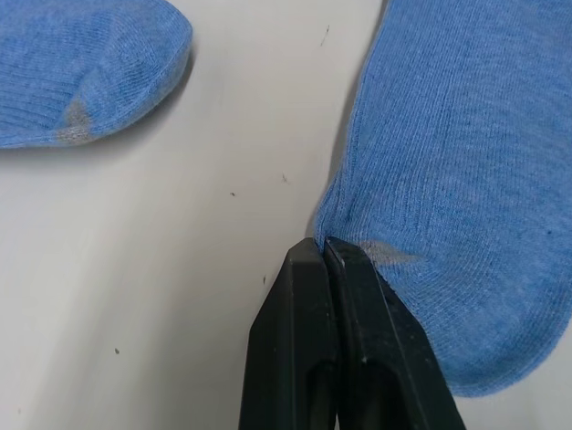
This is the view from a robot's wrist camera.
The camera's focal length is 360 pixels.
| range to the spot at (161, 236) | 107 millimetres |
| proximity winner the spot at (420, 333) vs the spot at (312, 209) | The spot at (420, 333) |
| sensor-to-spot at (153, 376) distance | 92 millimetres |
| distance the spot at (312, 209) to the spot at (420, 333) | 52 millimetres |
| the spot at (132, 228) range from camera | 108 millimetres |
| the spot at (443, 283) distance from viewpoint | 93 millimetres |
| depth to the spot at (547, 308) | 91 millimetres |
